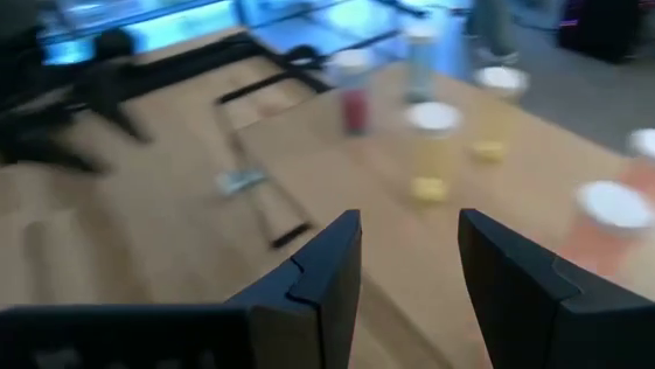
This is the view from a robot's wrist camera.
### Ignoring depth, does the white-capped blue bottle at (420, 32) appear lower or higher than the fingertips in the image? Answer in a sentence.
In the image, the white-capped blue bottle at (420, 32) appears higher than the fingertips.

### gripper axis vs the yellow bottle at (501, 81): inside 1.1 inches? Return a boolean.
false

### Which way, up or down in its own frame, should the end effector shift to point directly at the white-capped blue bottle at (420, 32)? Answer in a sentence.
For pointing at the white-capped blue bottle at (420, 32), the required vertical shift in the gripper's frame is up.

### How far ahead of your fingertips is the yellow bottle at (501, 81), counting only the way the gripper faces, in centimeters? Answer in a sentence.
The remaining forward travel before the fingers are even with the yellow bottle at (501, 81) is 14.0 centimeters.

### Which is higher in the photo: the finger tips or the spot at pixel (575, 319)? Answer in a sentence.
In the photo, the finger tips appear higher than the spot at pixel (575, 319).

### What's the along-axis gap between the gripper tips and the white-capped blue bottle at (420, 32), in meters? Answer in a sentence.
Ignoring sideways offset, the white-capped blue bottle at (420, 32) is ahead of the fingertips along the approach axis by 0.214 meters.

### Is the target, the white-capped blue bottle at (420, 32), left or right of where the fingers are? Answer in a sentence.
To grasp the white-capped blue bottle at (420, 32), the jaws have to slide right.

